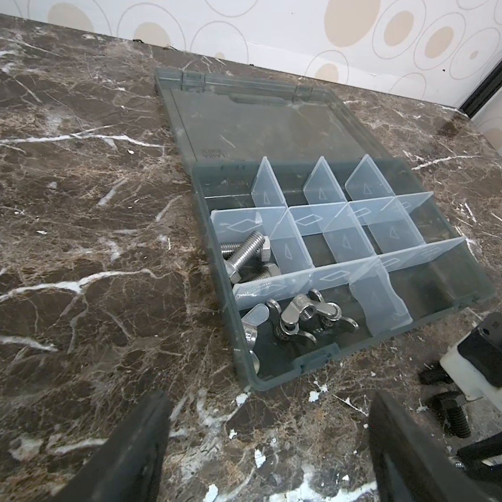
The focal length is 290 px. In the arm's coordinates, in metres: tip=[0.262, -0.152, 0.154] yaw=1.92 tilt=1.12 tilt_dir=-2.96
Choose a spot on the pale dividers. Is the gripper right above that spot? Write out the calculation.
Pale dividers: at (310, 221)
Going straight down, the gripper lands at: (202, 440)
Gap right in the image ≈ 0.085 m
Gap up in the image ≈ 0.184 m
Image right, in the arm's axes = (cos(yaw), sin(yaw)) = (cos(1.92), sin(1.92)) = (-0.342, 0.940)
Image up, in the arm's axes = (-sin(yaw), cos(yaw)) = (-0.940, -0.342)
Move = gap right × image right + gap up × image up = 0.085 × (-0.342, 0.940) + 0.184 × (-0.940, -0.342) = (-0.202, 0.017) m
New position = tip + move = (0.262, -0.152) + (-0.202, 0.017) = (0.060, -0.135) m
Length of the move = √((-0.202)² + 0.017²) = 0.203 m
Lined up (within 0.02 m)? 0.203 ≥ 0.02, so no
